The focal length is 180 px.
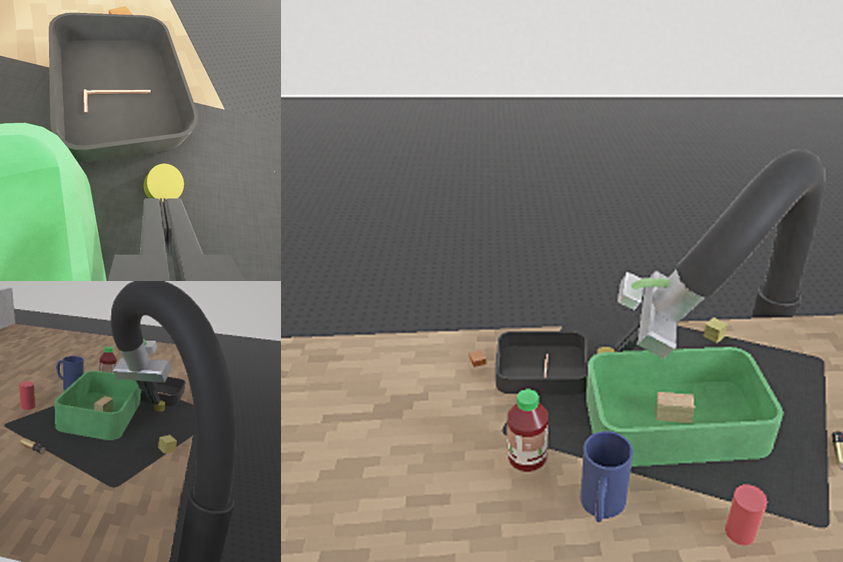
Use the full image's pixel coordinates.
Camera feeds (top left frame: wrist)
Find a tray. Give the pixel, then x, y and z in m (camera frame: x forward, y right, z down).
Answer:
(112, 67), at (0.224, -0.034, -0.090)

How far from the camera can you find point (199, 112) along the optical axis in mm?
219

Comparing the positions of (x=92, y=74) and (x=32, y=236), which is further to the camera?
(x=92, y=74)

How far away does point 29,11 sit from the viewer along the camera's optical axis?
0.25m

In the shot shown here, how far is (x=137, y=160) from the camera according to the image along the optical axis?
0.611ft

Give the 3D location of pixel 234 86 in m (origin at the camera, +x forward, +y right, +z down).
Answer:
(1.241, 0.668, -0.380)

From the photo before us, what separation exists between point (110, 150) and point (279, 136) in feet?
0.70

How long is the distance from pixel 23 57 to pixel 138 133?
16.3cm

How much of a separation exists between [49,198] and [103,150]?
0.204 feet

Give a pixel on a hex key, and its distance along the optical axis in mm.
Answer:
(109, 92), 206 mm

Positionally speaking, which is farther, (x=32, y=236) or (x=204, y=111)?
(x=204, y=111)

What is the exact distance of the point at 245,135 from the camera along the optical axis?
216mm

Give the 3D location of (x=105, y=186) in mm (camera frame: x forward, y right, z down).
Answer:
(172, -33, 43)

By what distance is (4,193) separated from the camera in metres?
0.16

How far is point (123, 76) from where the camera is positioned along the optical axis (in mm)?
221

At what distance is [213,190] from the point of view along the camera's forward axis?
0.18m

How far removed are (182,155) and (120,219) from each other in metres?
0.09

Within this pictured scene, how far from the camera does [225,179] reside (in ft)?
0.62

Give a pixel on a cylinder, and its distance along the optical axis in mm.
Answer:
[163, 182], 159 mm
